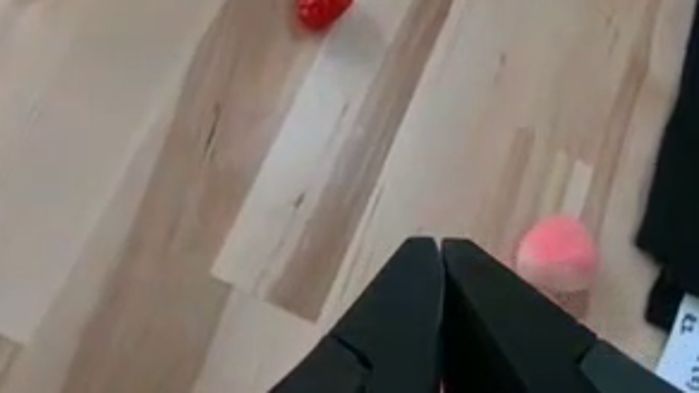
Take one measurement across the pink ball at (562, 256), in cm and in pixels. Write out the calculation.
Actual span ≈ 3.2 cm
Edge pixels: (515, 256), (597, 256)
Span in pixels = 597 - 515 = 82 px
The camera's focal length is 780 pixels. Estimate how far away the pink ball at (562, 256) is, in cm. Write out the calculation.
Depth = focal length * actual span / span in pixels = 780 * 3.2 / 82 = 30.4 cm
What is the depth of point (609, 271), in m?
0.335
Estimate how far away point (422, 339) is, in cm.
7.3
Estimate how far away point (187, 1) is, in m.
0.317
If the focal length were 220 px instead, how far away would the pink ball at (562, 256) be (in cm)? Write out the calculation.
Depth = focal length * actual span / span in pixels = 220 * 3.2 / 82 = 8.6 cm
